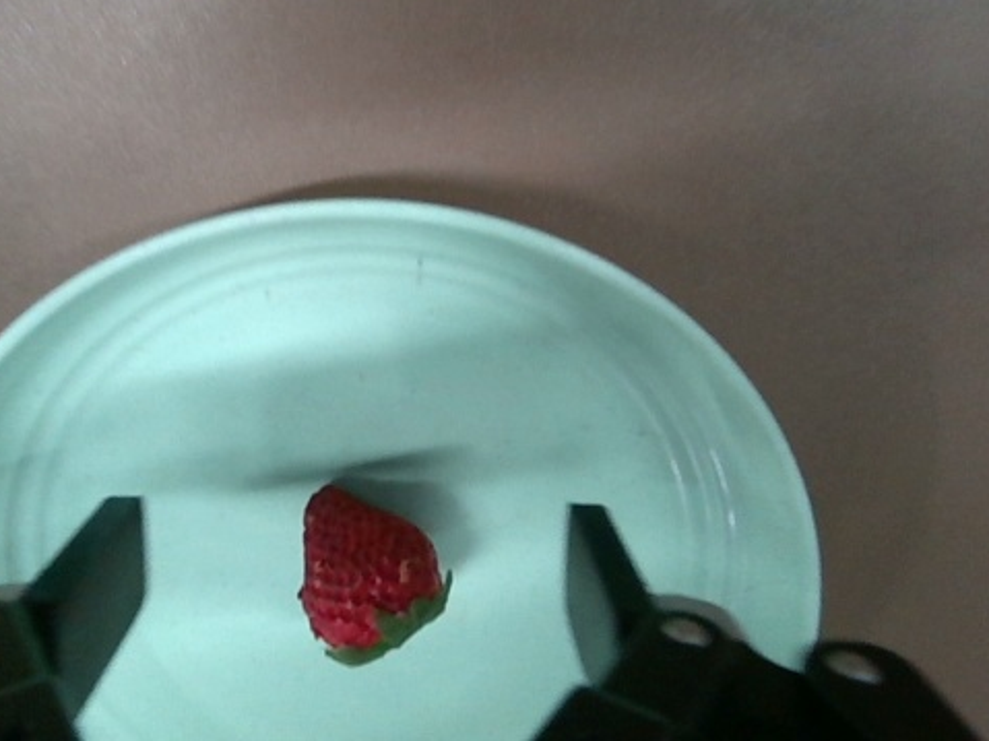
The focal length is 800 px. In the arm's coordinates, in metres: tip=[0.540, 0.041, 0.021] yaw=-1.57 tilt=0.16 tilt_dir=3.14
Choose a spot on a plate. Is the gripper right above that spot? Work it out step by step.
Plate: at (215, 556)
Where the gripper would land: (358, 537)
Gap right in the image ≈ -0.036 m
Gap up in the image ≈ -0.017 m
Image right, in the arm's axes = (cos(yaw), sin(yaw)) = (cos(-1.57), sin(-1.57)) = (0.001, -1.000)
Image up, in the arm's axes = (-sin(yaw), cos(yaw)) = (1.000, 0.001)
Move = gap right × image right + gap up × image up = -0.036 × (0.001, -1.000) + (-0.017) × (1.000, 0.001) = (-0.017, 0.036) m
New position = tip + move = (0.540, 0.041) + (-0.017, 0.036) = (0.523, 0.077) m
Length of the move = √((-0.017)² + 0.036²) = 0.040 m
Lined up (within 0.02 m)? 0.040 ≥ 0.02, so no
